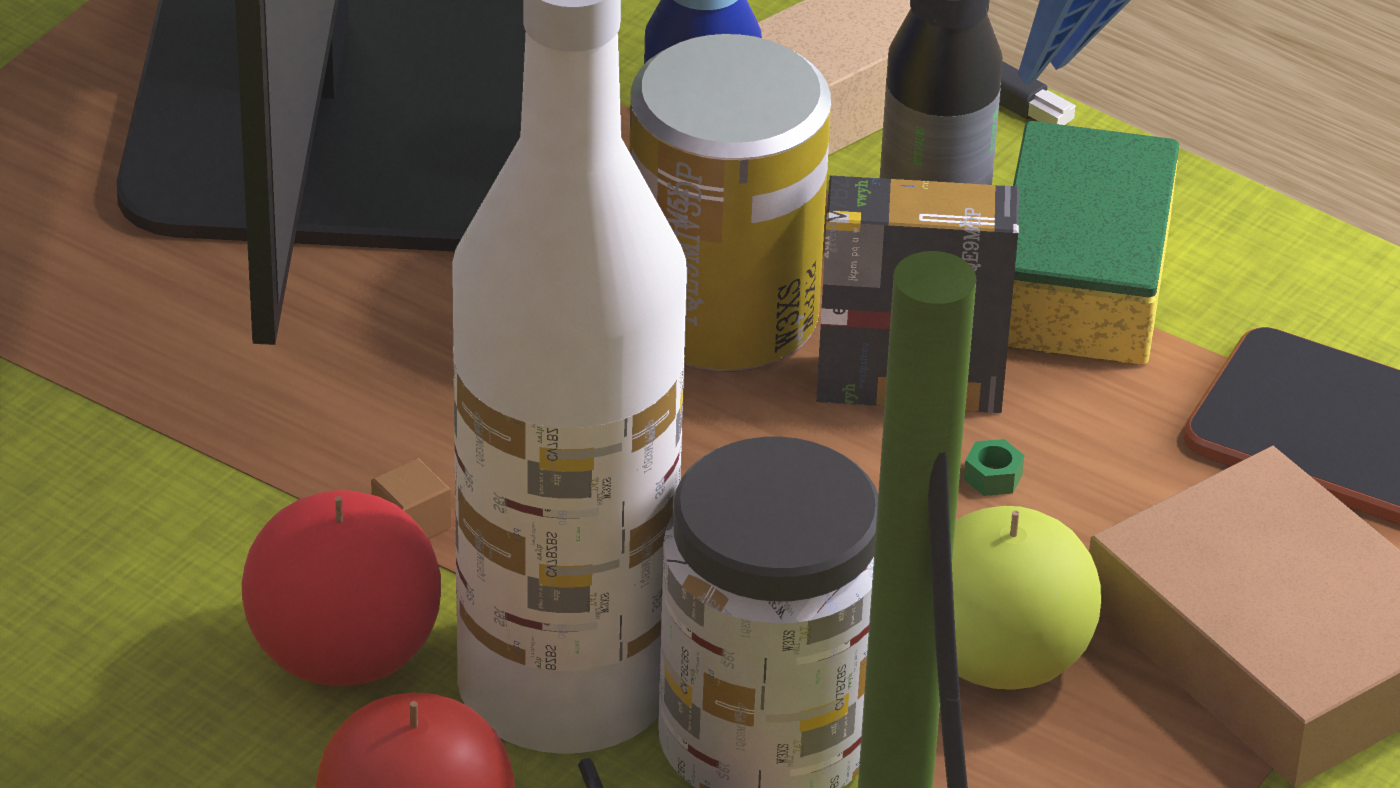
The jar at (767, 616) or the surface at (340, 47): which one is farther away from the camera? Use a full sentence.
Of the jar at (767, 616) and the surface at (340, 47), the one with the larger depth is the surface at (340, 47).
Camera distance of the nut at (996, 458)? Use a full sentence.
The nut at (996, 458) sits 168 cm from the camera.
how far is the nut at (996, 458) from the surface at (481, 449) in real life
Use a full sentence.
distance from the surface at (481, 449) to the nut at (996, 458) is roughly 26 cm
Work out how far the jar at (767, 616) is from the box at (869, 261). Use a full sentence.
The segment joining the jar at (767, 616) and the box at (869, 261) has a length of 22 cm.
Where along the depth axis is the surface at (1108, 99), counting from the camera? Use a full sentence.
The surface at (1108, 99) is at a depth of 292 cm.
